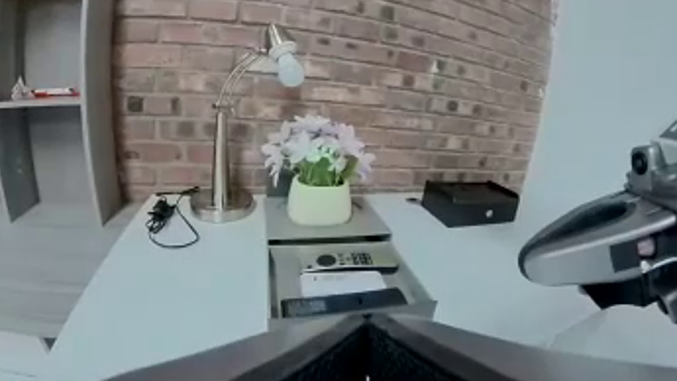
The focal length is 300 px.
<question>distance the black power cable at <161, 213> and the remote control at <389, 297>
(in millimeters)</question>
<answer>about 499mm</answer>
